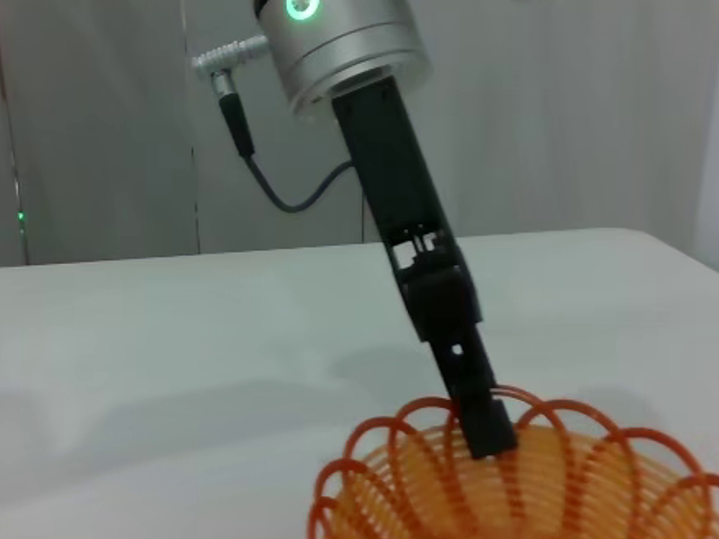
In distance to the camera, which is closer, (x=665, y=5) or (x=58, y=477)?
(x=58, y=477)

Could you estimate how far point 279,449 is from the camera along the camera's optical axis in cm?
49.6

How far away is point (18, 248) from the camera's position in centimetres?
179.9

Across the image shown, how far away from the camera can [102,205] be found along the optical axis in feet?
5.934

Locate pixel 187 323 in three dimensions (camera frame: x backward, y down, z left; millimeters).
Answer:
(-637, 35, 111)

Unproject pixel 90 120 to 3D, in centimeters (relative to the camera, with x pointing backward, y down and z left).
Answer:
(-175.9, -26.5, 47.8)

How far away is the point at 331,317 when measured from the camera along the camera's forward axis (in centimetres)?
65.9

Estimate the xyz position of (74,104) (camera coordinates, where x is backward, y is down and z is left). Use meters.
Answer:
(-1.739, -0.291, 0.501)

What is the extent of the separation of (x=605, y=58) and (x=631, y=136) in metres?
0.090

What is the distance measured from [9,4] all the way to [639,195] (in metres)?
1.155

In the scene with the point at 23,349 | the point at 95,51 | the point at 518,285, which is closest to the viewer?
the point at 23,349

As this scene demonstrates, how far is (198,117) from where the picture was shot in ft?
6.018

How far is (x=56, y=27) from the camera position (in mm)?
1685

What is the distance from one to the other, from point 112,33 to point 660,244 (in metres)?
1.189

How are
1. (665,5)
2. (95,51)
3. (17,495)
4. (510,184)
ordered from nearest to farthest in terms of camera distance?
1. (17,495)
2. (665,5)
3. (510,184)
4. (95,51)

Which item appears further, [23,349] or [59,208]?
[59,208]

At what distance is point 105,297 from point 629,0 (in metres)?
0.560

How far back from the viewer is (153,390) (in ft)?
1.803

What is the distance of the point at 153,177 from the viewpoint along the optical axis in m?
1.831

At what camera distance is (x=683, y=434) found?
53.3 centimetres

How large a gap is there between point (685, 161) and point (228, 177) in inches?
45.37

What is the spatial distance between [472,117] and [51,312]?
801 millimetres
